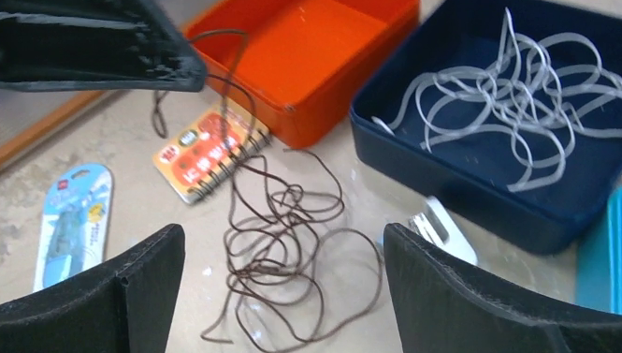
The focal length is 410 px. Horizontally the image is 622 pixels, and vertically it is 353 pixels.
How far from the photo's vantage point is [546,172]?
0.326 meters

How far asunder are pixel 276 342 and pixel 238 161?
0.170 metres

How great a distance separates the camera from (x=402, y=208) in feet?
1.108

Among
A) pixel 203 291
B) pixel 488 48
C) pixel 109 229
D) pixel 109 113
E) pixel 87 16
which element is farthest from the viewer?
pixel 109 113

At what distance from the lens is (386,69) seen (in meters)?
0.351

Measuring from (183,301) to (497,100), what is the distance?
0.323 metres

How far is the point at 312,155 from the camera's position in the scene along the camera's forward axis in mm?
383

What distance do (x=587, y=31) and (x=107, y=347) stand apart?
40.6 centimetres

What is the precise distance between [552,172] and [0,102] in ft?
2.106

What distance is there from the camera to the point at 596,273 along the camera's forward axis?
0.829 feet

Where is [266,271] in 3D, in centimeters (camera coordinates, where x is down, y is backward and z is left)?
(7.7, -32.9, 3.7)

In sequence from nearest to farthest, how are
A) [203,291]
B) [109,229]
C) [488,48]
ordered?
1. [203,291]
2. [109,229]
3. [488,48]

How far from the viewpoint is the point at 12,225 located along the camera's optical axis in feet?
1.349

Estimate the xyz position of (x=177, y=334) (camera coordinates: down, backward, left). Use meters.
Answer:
(0.127, -0.314, 0.107)

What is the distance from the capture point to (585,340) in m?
0.050

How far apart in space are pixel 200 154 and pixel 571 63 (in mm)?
349

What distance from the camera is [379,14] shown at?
1.499 ft

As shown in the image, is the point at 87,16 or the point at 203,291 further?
the point at 203,291

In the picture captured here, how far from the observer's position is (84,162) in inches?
17.28

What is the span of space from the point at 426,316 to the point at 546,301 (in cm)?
3.2

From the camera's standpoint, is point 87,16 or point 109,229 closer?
point 87,16

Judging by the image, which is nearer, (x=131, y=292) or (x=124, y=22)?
(x=131, y=292)

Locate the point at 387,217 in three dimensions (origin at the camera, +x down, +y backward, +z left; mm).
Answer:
(34, -335, -62)
